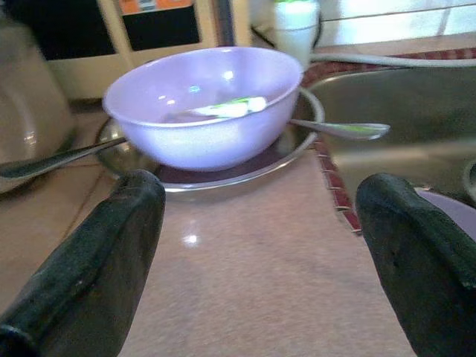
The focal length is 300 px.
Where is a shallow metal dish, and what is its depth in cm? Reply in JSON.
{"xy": [184, 185], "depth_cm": 19.1}
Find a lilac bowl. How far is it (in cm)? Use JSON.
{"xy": [175, 83], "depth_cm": 27.2}
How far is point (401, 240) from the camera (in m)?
0.074
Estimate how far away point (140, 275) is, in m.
0.078
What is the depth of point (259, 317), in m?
0.148
